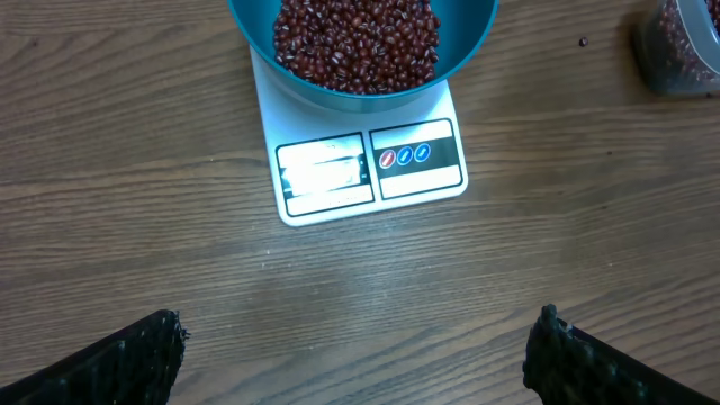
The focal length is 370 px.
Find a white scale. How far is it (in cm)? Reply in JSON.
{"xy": [361, 163], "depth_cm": 28.7}
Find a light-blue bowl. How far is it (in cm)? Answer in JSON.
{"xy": [466, 16], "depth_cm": 25.6}
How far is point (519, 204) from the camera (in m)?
0.312
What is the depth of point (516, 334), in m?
0.294
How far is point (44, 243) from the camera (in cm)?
27.3
